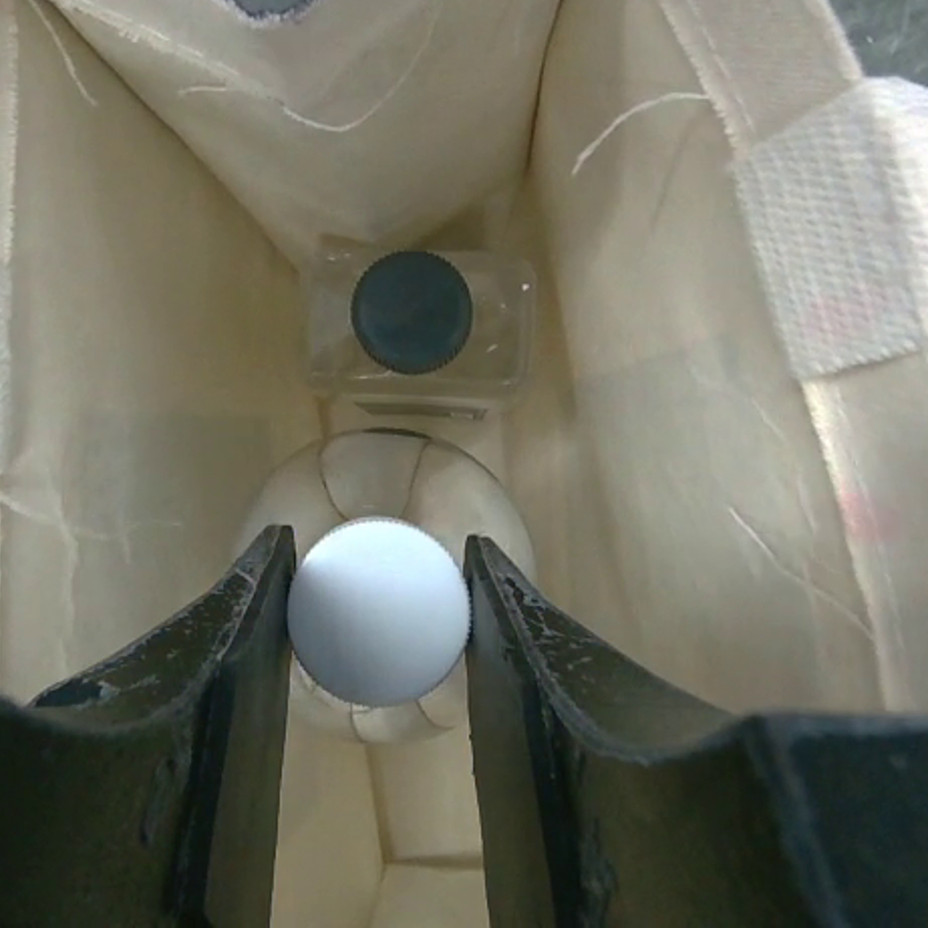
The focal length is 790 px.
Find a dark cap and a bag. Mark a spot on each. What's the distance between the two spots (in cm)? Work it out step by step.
Dark cap: pixel (409, 308), depth: about 22.7 cm
Bag: pixel (29, 359), depth: about 15.2 cm
Gap in the image plane: about 7.9 cm
Depth gap = 22.7 - 15.2 = 7.5 cm
Straight-line distance = sqrt(gap in the image plane^2 + depth gap^2) = sqrt(7.9^2 + 7.5^2) = 10.9 cm
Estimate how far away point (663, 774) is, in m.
0.043
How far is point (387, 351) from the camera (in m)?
0.228
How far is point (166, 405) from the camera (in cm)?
21.5
